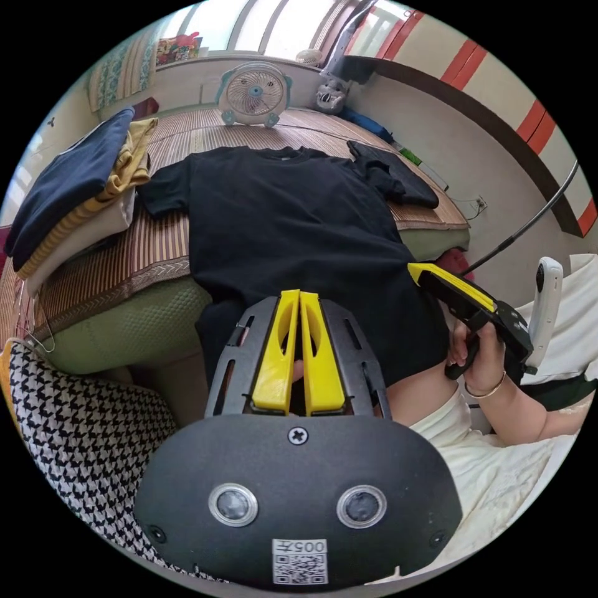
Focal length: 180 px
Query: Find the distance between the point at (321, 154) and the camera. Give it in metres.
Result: Looks like 0.458 metres.
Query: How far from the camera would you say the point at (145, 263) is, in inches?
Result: I'd estimate 8.2 inches.
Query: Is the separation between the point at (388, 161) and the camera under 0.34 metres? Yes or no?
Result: No
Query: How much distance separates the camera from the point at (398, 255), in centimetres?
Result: Approximately 25.6 centimetres.
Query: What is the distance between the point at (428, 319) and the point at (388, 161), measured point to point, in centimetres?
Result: 70.4 centimetres
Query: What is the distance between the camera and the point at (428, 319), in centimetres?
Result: 22.0 centimetres from the camera.
